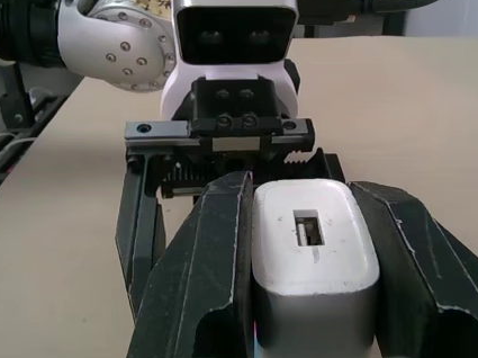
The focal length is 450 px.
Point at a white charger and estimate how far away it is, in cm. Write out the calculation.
Location: (314, 261)
Endpoints: (256, 292), (374, 288)
Span in the image = √((374 - 256)² + (292 - 288)²) = 118 px
Physical span ≈ 1.9 cm
Depth = focal length × physical span / span in the image = 450 × 1.9 / 118 = 7.2 cm
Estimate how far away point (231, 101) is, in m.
0.179
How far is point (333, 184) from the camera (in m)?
0.095
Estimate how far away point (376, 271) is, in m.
0.074
